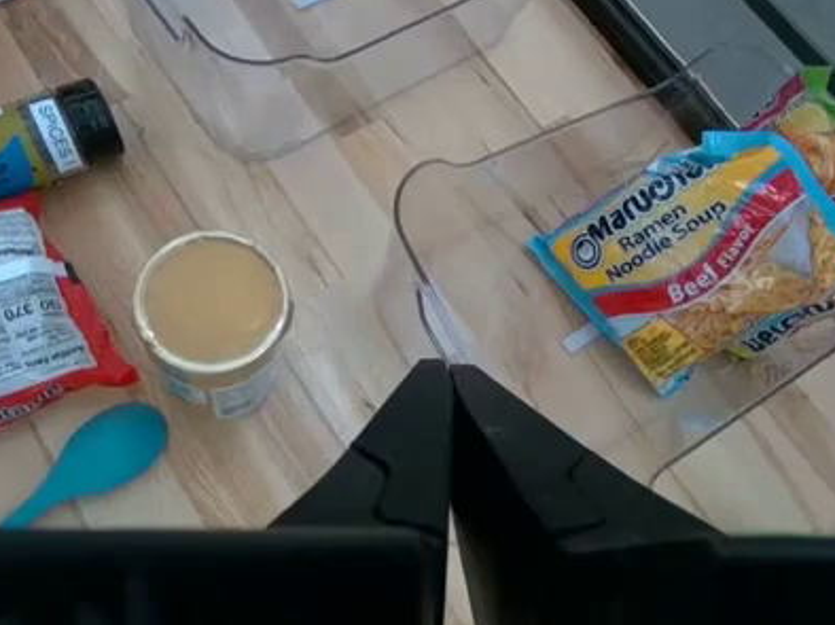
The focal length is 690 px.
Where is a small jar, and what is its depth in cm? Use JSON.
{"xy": [7, 151], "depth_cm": 34.3}
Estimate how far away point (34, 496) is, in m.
0.316
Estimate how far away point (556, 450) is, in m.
0.074
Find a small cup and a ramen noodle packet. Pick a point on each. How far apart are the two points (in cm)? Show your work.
Small cup: pixel (227, 384), depth ≈ 27.2 cm
Ramen noodle packet: pixel (717, 246), depth ≈ 34.8 cm
Difference across the image ≈ 23.8 cm
Depth difference = 34.8 - 27.2 = 7.6 cm
Total distance = √(difference across the image² + depth difference²) = √(23.8² + 7.6²) = 25.0 cm
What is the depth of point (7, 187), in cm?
35.0
